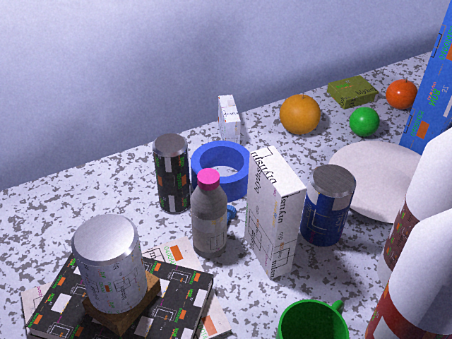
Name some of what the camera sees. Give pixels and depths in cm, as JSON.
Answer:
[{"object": "bottle", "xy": [209, 215], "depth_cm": 64.1}]

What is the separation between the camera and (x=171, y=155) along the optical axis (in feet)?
2.24

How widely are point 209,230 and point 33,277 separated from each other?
26.8cm

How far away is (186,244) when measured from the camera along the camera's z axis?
0.72 meters

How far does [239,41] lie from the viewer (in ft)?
3.95

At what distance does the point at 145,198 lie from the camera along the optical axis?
799 millimetres

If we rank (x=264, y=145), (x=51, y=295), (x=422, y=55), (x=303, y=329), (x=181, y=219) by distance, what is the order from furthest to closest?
(x=422, y=55) → (x=264, y=145) → (x=181, y=219) → (x=51, y=295) → (x=303, y=329)

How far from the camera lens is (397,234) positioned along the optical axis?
0.62m

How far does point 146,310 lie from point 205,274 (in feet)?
0.31

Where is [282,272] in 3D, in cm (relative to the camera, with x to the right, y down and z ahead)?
(8.2, 15.1, 68.7)

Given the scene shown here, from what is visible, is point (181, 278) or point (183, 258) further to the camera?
point (183, 258)

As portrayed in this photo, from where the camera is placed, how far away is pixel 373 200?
79.6cm

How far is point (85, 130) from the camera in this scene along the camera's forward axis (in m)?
1.15

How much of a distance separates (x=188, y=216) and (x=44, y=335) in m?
0.28

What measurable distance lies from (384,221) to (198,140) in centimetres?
37.4

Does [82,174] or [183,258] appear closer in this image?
[183,258]

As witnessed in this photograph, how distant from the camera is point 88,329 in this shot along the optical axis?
1.944 feet

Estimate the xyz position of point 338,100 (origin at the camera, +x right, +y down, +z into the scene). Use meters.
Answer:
(0.239, -0.146, 0.994)
